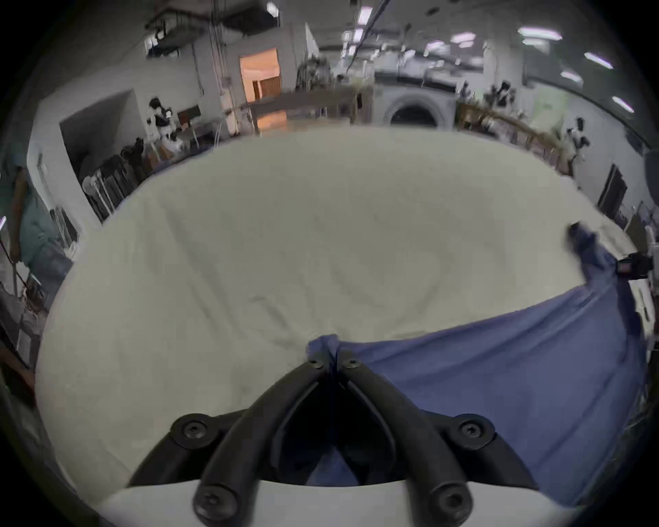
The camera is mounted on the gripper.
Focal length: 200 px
From the viewpoint of this photo, the point at <448, 139> is 21.7 inches away.
The z-distance from the camera to the point at <210, 131> is 144.4 inches.
The estimated distance from the point at <210, 131> to the point at <278, 112> is 174.0 inches.
